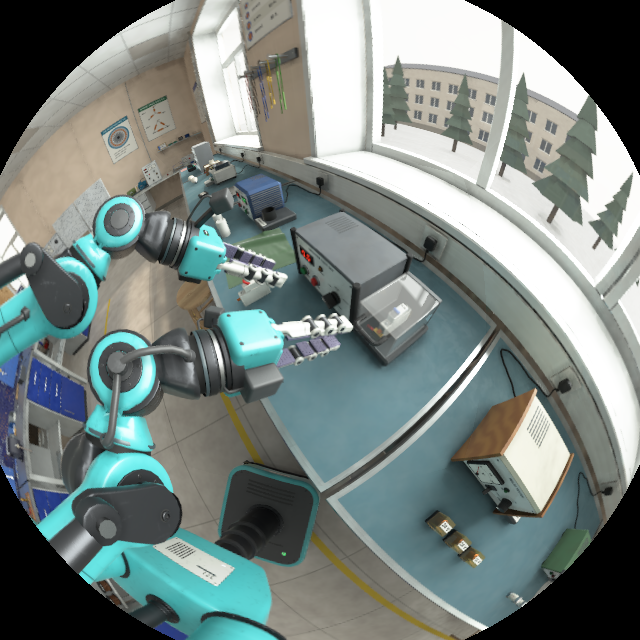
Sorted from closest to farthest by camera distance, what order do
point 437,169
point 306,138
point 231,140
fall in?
point 437,169
point 306,138
point 231,140

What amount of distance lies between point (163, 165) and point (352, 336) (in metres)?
5.119

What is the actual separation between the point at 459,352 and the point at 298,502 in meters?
0.940

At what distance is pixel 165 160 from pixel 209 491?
17.426 ft

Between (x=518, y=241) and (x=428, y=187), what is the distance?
1.259ft

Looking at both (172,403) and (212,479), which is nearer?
(212,479)

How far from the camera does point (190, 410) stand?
3.957ft

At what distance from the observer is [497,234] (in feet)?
1.504

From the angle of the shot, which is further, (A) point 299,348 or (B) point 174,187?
(B) point 174,187

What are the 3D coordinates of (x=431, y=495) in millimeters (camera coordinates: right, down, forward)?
(227, 358, 283)

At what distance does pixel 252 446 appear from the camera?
42.78 inches

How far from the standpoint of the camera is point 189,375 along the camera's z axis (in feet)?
0.455

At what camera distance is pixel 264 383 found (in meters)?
0.176

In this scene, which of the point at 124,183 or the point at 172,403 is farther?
the point at 124,183

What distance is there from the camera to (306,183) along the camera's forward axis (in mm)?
1063

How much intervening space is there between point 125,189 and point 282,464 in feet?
17.724

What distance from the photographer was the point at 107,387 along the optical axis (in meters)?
0.087

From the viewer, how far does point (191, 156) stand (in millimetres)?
2665

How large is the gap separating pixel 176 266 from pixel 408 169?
38.67 inches

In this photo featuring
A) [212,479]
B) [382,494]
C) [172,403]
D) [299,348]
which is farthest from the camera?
[172,403]

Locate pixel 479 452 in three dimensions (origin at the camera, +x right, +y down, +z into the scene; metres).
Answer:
(0.281, 0.233, 0.245)

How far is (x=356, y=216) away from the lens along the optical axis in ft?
2.531

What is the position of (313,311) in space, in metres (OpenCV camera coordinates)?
(-0.017, -0.022, 0.537)
